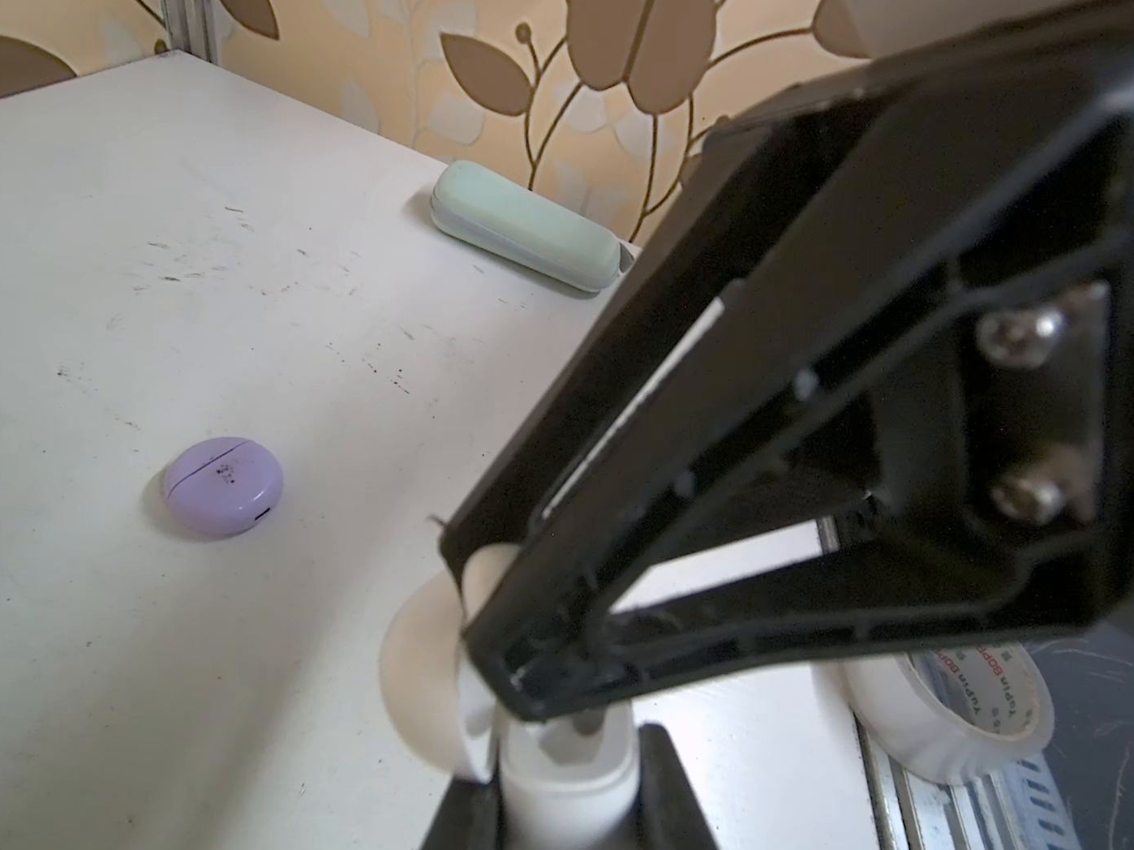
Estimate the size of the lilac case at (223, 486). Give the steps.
Physical span ≈ 4.9 cm
Edges: (189, 447), (256, 522)
Span in pixels = √((256 - 189)² + (522 - 447)²) = 101 px
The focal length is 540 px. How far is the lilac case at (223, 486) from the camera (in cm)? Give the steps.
Depth = focal length × physical span / span in pixels = 540 × 4.9 / 101 = 26.2 cm
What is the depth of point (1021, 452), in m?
0.06
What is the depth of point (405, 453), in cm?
33.3
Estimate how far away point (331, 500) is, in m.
0.30
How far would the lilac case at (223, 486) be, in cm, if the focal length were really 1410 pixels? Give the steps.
Depth = focal length × physical span / span in pixels = 1410 × 4.9 / 101 = 68.4 cm
